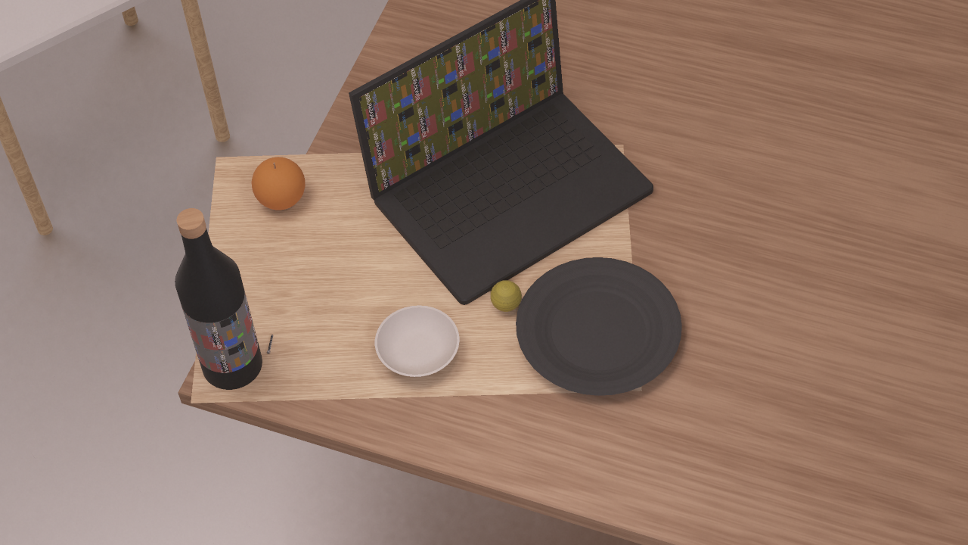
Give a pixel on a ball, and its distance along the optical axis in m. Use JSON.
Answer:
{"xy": [506, 296], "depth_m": 2.128}

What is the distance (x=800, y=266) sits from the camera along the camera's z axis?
218.3 cm

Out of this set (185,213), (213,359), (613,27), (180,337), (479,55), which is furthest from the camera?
(180,337)

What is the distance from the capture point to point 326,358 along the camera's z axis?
212.6 cm

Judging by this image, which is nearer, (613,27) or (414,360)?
(414,360)

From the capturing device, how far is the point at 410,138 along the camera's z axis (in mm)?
2222

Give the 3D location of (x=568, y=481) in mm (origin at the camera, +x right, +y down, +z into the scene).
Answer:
(100, 248, 2015)

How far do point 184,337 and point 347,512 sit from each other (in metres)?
0.47

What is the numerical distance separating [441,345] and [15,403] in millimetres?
1123

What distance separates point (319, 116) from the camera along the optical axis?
10.817 ft

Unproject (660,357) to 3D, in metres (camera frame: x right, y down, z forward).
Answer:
(0.218, 0.105, 2.094)

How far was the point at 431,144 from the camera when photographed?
2255mm

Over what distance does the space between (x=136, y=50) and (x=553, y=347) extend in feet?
5.28

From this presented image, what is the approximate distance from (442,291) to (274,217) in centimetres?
25.8

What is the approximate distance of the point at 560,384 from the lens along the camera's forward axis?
2073 millimetres

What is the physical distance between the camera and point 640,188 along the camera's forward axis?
7.383ft

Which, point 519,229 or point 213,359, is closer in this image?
point 213,359

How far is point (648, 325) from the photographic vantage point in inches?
83.94

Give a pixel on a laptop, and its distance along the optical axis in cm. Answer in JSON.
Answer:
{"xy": [488, 152], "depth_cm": 229.4}
